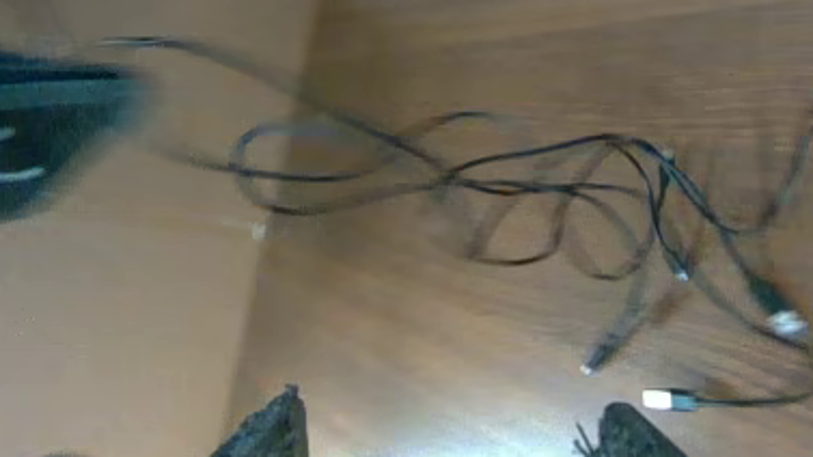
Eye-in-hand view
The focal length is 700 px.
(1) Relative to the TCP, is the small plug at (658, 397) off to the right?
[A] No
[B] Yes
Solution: [B]
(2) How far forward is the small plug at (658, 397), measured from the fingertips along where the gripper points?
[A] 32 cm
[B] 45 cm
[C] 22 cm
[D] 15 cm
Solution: [A]
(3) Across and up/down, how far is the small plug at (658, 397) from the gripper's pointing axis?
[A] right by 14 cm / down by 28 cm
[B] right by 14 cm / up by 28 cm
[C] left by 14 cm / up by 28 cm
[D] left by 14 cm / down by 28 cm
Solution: [A]
